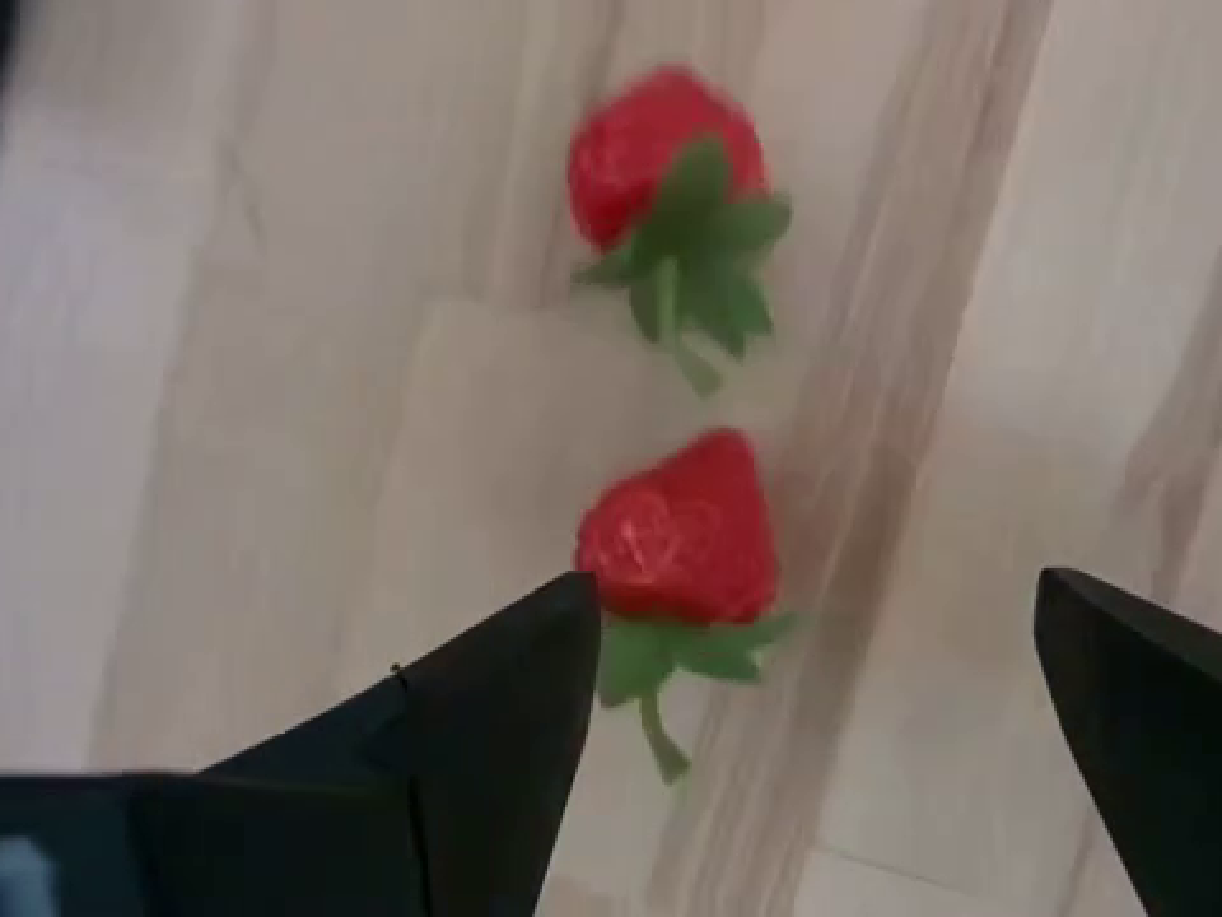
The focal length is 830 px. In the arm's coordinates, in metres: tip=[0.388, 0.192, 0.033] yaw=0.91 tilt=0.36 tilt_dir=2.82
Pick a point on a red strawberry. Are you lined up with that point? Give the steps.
Red strawberry: at (673, 551)
Going straight down, the gripper lands at: (823, 563)
Offset right in the picture ≈ -0.021 m
Offset up in the picture ≈ 0.005 m
Picture right, in the arm's axes = (cos(yaw), sin(yaw)) = (cos(0.91), sin(0.91)) = (0.614, 0.790)
Picture up, in the arm's axes = (-sin(yaw), cos(yaw)) = (-0.790, 0.614)
Move = offset right × picture right + offset up × picture up = -0.021 × (0.614, 0.790) + 0.005 × (-0.790, 0.614) = (-0.017, -0.014) m
Target = tip + move = (0.388, 0.192) + (-0.017, -0.014) = (0.371, 0.178) m
Length of the move = √((-0.017)² + (-0.014)²) = 0.022 m
Lined up (within 0.02 m)? 0.022 ≥ 0.02, so no
